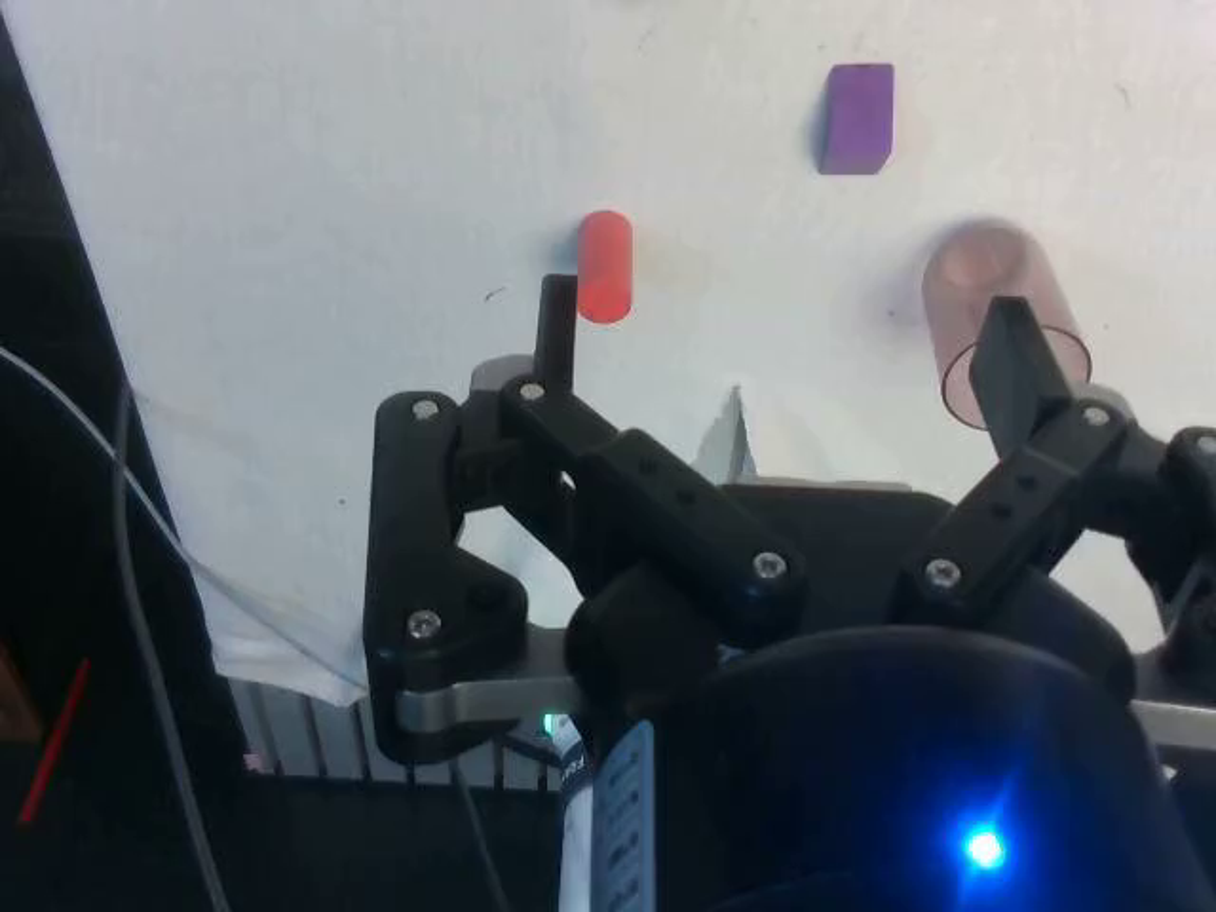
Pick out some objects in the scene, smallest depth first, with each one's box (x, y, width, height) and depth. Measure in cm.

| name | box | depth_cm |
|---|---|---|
| purple block | [819, 63, 76, 112] | 54.1 |
| red cylinder | [578, 211, 55, 112] | 59.0 |
| clear pink cup | [922, 220, 170, 209] | 59.6 |

